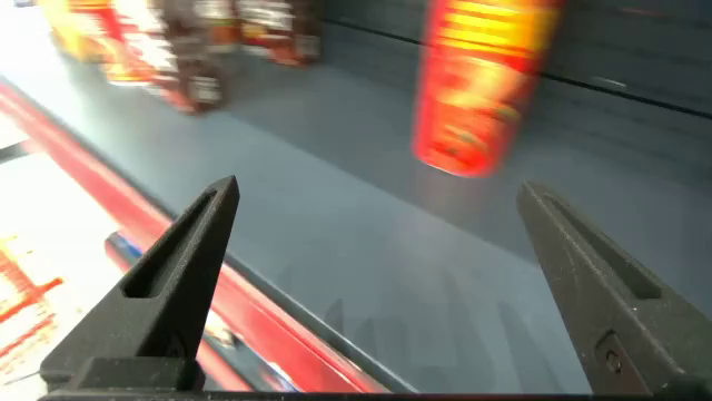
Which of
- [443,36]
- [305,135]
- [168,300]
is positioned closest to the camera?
[168,300]

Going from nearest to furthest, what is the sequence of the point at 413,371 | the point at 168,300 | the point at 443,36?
the point at 168,300 → the point at 413,371 → the point at 443,36

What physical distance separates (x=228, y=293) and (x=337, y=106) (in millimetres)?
262

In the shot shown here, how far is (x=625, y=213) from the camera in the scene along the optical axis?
316 mm

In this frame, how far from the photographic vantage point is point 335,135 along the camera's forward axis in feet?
1.347

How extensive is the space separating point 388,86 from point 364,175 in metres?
0.159

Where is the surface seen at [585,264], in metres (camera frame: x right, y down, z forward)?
(0.056, 0.016, 0.087)

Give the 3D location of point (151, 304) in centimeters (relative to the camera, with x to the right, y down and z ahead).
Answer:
(-4.2, 2.2, 7.5)

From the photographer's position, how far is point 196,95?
16.13 inches

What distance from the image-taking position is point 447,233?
0.303 meters

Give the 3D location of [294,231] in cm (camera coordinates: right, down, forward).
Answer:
(-5.1, 2.7, 30.7)

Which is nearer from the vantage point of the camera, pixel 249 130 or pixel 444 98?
pixel 444 98

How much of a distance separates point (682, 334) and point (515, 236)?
241 millimetres

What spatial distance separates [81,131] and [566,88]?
1.712 ft

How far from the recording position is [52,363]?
2.46 inches

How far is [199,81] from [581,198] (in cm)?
40.9

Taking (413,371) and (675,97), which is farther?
(675,97)

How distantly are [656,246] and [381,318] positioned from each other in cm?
23.4

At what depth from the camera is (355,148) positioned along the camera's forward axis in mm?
393

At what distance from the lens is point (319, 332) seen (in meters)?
0.242

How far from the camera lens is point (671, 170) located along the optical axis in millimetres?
333

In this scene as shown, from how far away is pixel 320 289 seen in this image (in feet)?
0.870

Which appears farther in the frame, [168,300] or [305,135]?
[305,135]
